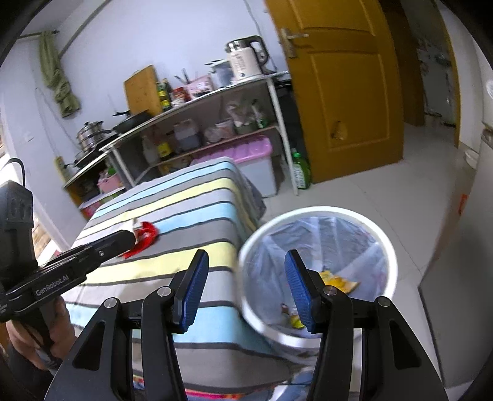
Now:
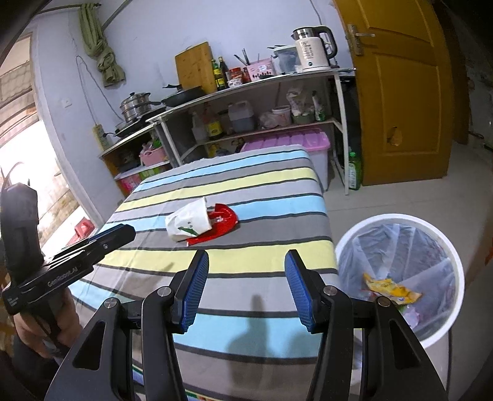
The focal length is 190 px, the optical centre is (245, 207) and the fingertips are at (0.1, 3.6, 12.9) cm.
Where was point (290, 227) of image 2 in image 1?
[195, 234]
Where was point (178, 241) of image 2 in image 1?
[118, 256]
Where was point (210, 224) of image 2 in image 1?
[138, 240]
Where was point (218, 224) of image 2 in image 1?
[144, 239]
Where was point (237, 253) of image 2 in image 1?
[154, 261]
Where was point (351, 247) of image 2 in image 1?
[262, 246]
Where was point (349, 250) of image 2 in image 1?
[262, 249]
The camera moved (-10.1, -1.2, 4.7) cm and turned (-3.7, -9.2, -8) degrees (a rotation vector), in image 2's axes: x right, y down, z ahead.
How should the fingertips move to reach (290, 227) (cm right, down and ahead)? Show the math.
In image 1: (195, 234)
Lens distortion: small
Without the rotation = (195, 234) rotated by (3.7, 9.2, 8) degrees = (224, 216)
Shift in x = 224 - 290 = -66 px
Pixels from centre = 224 - 245 = -21 px
Depth = (focal length · move right - pixels from centre · move ahead) / shift = (190 · (-10.1) - (-21) · 4.7) / (-66) = (-1919 - (-98.7)) / (-66) = -1820.3 / (-66) = 27.6 cm
Right of the camera ≈ 6.7 cm
Down from the camera ≈ 2.9 cm
From the fingertips = (right, down, depth) - fingertips = (6.7, 2.9, 27.6) - (0.1, 3.6, 12.9) = (6.6, -0.7, 14.7) cm
Between the fingers? no
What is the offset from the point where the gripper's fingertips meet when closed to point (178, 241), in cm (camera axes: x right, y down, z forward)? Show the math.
In image 1: (118, 256)
Lens distortion: too large to triangulate
Estimated depth ≈ 31.5 cm
Right of the camera ≈ -11.7 cm
Down from the camera ≈ 5.9 cm
From the fingertips = (right, down, depth) - fingertips = (-11.7, 5.9, 31.5) - (0.1, 3.6, 12.9) = (-11.8, 2.3, 18.6) cm
Between the fingers? no
